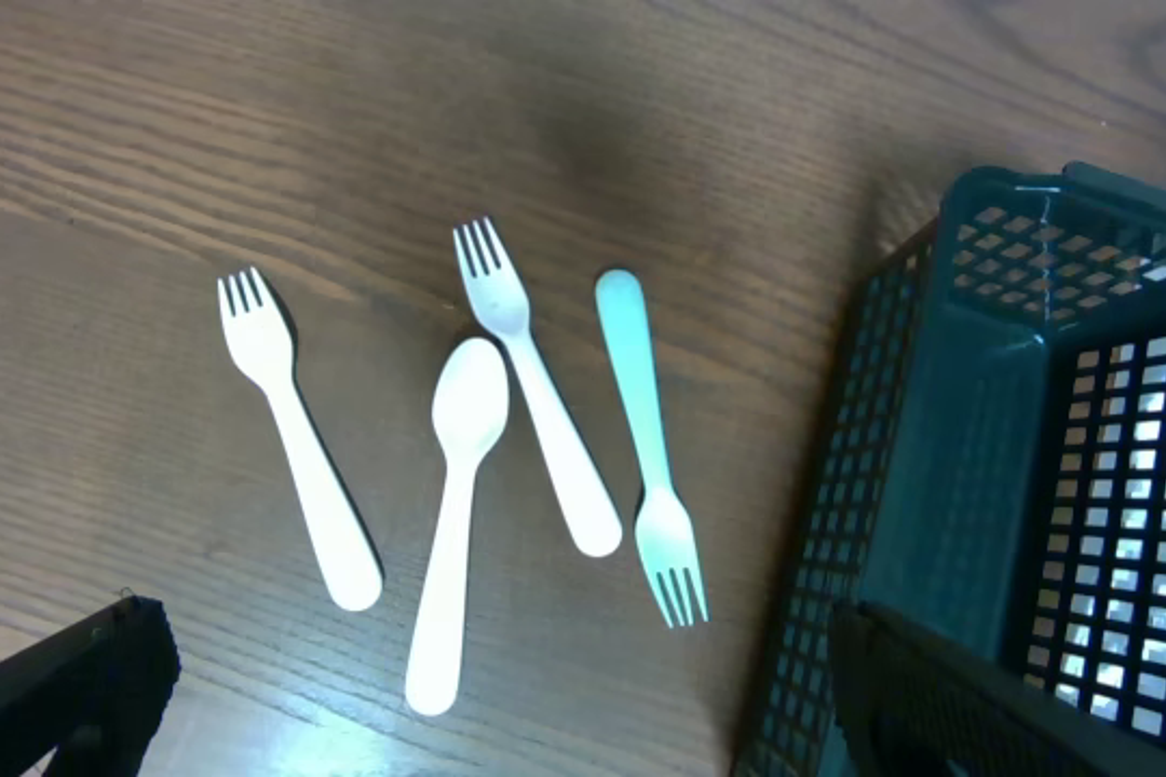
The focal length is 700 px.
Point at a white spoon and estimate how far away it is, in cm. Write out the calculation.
Location: (471, 389)
Endpoints: (431, 715), (478, 338)
Size in pixels = √((478 − 431)² + (715 − 338)²) = 380 px
Actual size ≈ 16.3 cm
Distance = focal length × actual size ÷ size in pixels = 700 × 16.3 ÷ 380 = 30.0 cm
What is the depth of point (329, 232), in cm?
32.5
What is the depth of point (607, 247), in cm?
33.4
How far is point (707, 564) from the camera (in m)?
0.314
